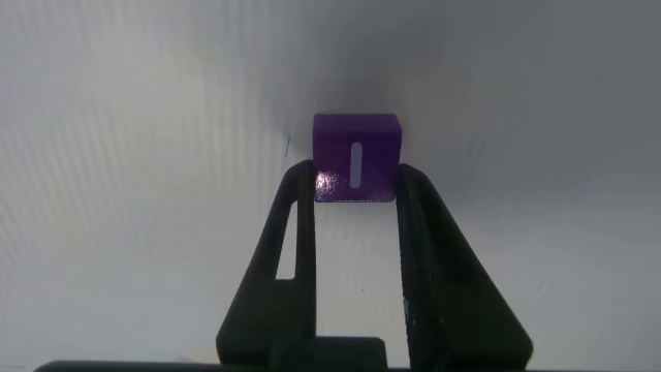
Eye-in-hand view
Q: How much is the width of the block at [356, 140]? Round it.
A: 0.03 m
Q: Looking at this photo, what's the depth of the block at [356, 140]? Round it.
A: 0.11 m
